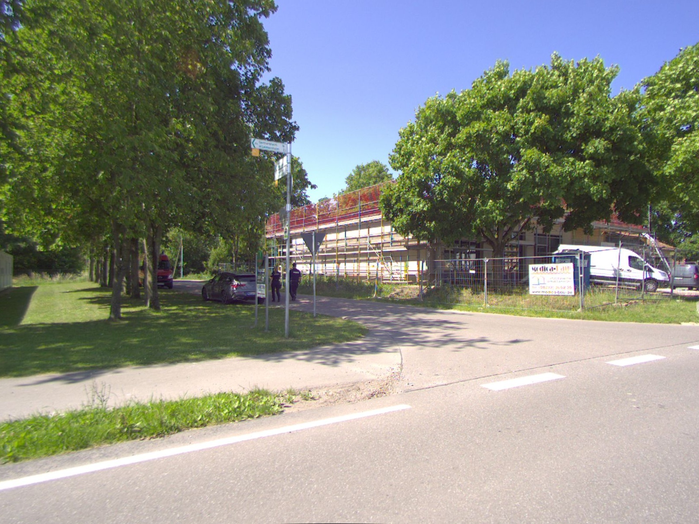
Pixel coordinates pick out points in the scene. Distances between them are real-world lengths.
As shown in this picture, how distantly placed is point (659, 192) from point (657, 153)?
346cm

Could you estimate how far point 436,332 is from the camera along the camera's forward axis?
992cm

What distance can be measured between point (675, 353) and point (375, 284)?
17751 millimetres

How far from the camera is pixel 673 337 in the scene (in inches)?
373

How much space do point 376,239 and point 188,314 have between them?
17.3 m

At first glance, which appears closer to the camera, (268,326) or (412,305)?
(268,326)

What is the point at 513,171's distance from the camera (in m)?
15.7

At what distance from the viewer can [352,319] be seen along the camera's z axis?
12.4 meters

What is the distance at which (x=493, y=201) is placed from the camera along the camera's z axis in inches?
751

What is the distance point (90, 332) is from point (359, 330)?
6499 millimetres

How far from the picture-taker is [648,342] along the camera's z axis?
8860mm

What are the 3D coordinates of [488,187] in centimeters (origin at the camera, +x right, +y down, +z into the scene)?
(591, -303, 1855)

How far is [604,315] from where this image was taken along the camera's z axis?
13427 mm

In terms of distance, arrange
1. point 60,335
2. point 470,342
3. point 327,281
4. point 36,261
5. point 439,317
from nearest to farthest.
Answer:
point 470,342 < point 60,335 < point 439,317 < point 327,281 < point 36,261

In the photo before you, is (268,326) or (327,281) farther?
(327,281)

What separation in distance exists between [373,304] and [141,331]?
30.3ft

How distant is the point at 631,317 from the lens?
1311 centimetres

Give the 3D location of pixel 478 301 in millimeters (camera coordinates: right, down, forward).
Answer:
(5047, 1478, 17044)

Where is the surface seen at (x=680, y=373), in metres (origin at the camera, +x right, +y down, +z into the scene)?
(4.79, 1.55, 6.38)

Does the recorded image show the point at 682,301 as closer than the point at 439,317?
No

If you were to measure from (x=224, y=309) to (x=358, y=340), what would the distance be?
7.94 m

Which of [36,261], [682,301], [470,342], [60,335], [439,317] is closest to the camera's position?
[470,342]

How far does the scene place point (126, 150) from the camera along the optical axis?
31.8 ft
